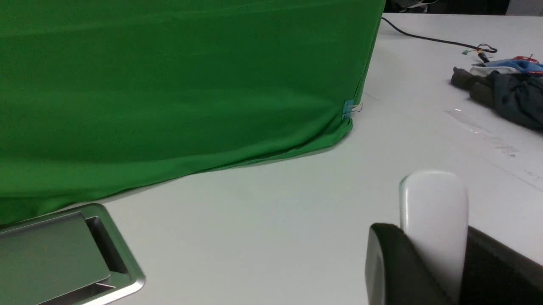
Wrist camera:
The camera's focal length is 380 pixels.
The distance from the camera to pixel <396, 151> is 615 mm.
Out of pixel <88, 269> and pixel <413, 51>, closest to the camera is pixel <88, 269>.
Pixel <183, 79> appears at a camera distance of 384 mm.
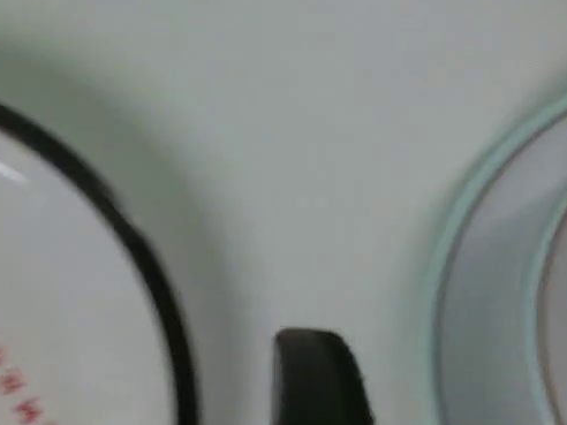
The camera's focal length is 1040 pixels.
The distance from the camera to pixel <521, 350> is 309 mm.
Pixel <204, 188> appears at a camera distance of 316 mm.
